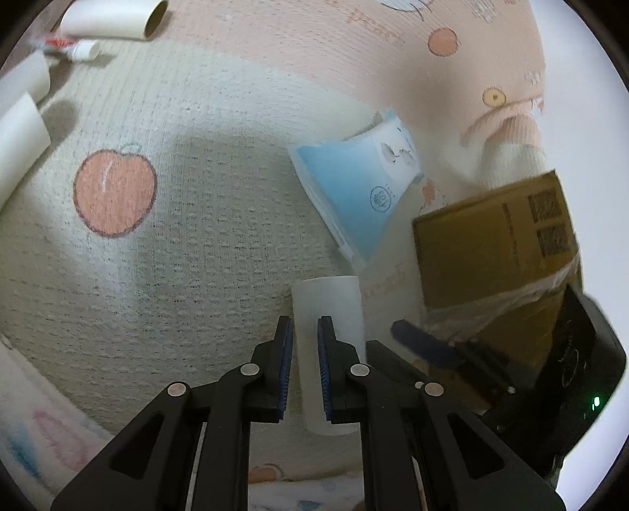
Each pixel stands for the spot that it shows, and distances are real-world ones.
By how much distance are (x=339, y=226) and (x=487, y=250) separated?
6.39 inches

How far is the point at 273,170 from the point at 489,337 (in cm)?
25.3

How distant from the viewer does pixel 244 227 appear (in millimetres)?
147

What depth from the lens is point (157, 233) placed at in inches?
4.48

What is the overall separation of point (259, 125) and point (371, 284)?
168 mm

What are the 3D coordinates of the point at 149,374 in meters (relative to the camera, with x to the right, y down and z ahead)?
(-0.088, 0.062, 0.098)

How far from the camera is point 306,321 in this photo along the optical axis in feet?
0.445

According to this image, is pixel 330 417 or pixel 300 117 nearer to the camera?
pixel 330 417

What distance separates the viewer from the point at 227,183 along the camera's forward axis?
0.143m

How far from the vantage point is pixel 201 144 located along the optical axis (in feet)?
0.442

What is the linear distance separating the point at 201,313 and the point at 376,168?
179 mm

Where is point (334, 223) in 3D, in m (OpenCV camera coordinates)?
(0.017, -0.028, 0.183)

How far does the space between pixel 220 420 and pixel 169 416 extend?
1.8cm

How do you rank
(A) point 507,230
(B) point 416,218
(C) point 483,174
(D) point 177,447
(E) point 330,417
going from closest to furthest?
(D) point 177,447
(E) point 330,417
(A) point 507,230
(B) point 416,218
(C) point 483,174

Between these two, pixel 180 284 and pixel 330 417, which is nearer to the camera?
pixel 330 417

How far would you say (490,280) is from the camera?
20.0cm

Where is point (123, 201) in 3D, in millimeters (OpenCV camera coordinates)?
(-104, -33, 101)

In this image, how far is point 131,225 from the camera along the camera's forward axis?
10.4 cm

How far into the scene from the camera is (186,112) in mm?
128

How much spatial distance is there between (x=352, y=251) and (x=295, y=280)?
0.058 meters

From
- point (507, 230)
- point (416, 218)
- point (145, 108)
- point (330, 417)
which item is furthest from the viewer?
point (416, 218)

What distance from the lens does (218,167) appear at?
0.141 metres

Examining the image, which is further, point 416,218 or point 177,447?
point 416,218
